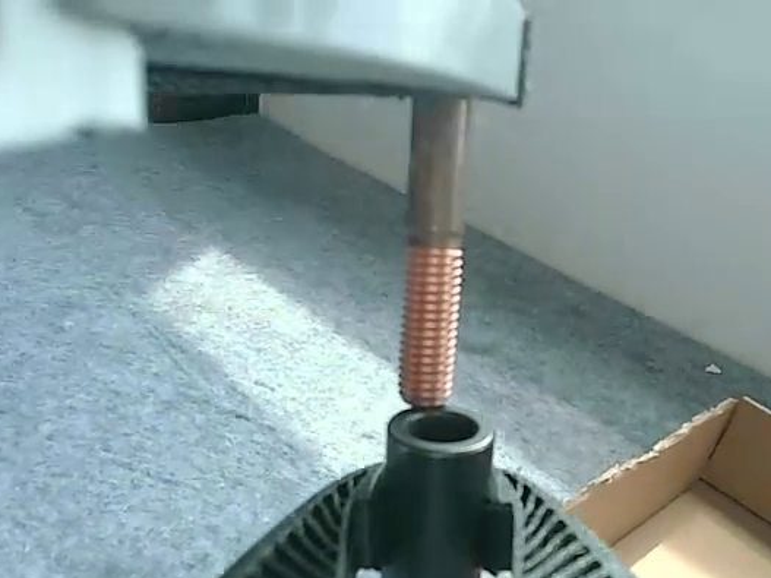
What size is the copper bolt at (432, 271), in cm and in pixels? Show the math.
Actual span ≈ 5.4 cm
Endpoints: (426, 407), (442, 97)
Span in the image = √((442 - 426)² + (407 - 97)²) = 310 px
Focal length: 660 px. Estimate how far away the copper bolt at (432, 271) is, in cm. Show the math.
Distance = focal length × actual span / span in the image = 660 × 5.4 / 310 = 11.5 cm
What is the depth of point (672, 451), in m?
0.28
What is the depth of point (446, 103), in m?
0.11
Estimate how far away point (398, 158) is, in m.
0.62
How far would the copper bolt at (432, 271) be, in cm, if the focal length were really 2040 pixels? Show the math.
Distance = focal length × actual span / span in the image = 2040 × 5.4 / 310 = 35.5 cm
